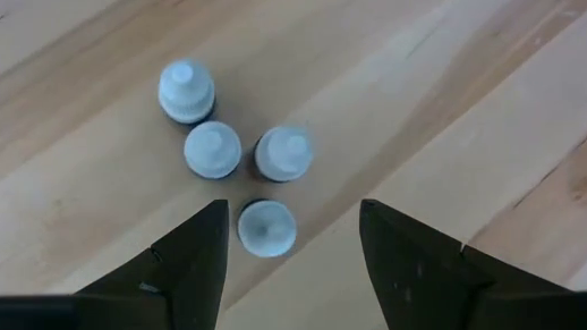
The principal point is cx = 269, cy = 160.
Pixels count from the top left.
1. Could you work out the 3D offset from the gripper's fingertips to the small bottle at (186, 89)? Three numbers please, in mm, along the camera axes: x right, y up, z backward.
[-33, 38, 4]
